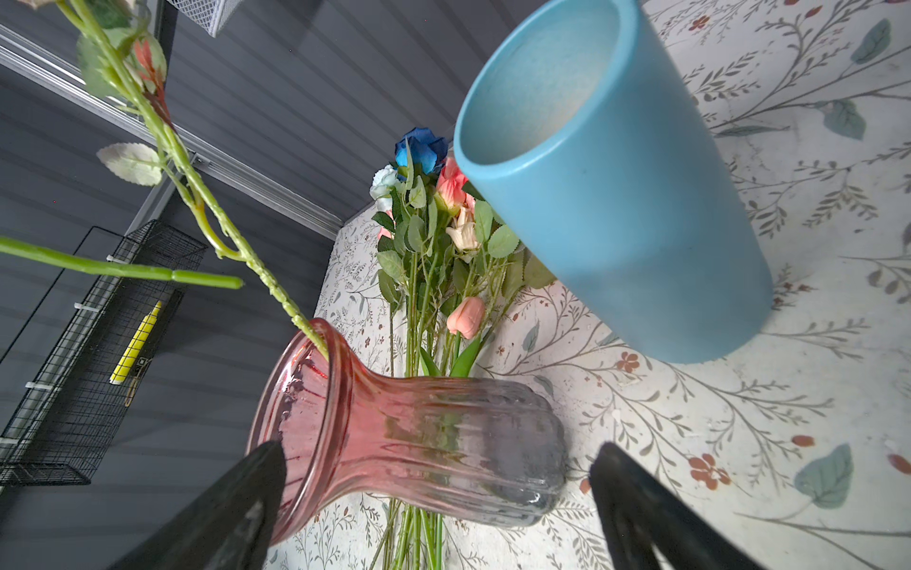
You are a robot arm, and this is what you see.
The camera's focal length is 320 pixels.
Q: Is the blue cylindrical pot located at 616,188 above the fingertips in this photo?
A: yes
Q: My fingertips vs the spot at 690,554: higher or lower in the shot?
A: higher
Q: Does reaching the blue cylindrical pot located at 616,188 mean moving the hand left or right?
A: right
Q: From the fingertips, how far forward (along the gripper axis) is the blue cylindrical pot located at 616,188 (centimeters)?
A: 4.6 cm
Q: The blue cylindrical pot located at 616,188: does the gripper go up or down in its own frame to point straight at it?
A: up
